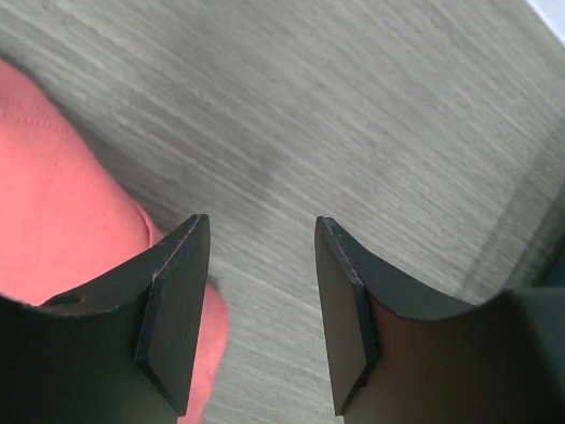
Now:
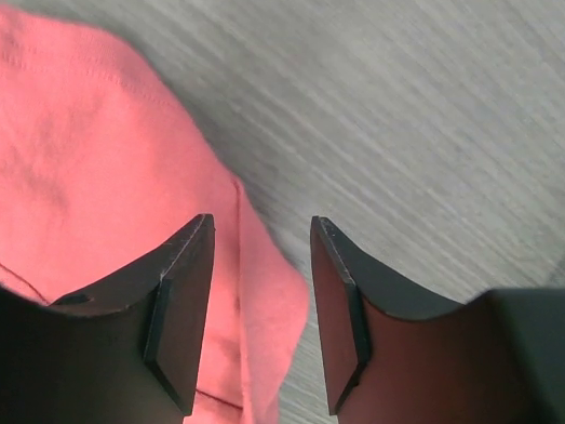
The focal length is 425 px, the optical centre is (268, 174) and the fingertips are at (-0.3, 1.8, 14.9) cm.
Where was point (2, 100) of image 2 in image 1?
out of view
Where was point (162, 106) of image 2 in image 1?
[41, 129]
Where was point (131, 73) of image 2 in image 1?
[0, 93]
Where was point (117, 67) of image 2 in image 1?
out of view
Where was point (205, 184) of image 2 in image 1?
[101, 210]
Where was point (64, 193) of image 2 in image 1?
out of view
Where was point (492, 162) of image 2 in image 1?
[409, 154]
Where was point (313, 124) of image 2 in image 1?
[215, 132]
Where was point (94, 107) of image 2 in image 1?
out of view
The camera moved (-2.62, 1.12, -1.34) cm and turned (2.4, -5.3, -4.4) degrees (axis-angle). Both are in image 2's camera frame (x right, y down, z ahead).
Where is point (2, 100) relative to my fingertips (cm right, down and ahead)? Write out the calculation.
In image 1: out of view, so can't triangulate
Estimated depth ≈ 15.2 cm
Right of the camera = (x − centre x) × depth / focal length = (2 − 268) × 15.2 / 425 = -9.5 cm
Down from the camera = (y − centre y) × depth / focal length = (100 − 174) × 15.2 / 425 = -2.6 cm
From the fingertips = (right, down, depth) − fingertips = (-9.5, -2.6, 15.2) − (-0.3, 1.8, 14.9) = (-9.2, -4.4, 0.3) cm
Is that point where the fingertips would close? no
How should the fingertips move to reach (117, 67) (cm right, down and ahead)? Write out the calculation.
In image 1: out of view, so can't triangulate
Estimated depth ≈ 16.3 cm
Right of the camera = (x − centre x) × depth / focal length = (117 − 268) × 16.3 / 425 = -5.8 cm
Down from the camera = (y − centre y) × depth / focal length = (67 − 174) × 16.3 / 425 = -4.1 cm
From the fingertips = (right, down, depth) − fingertips = (-5.8, -4.1, 16.3) − (-0.3, 1.8, 14.9) = (-5.5, -5.9, 1.4) cm
Is that point where the fingertips would close? no
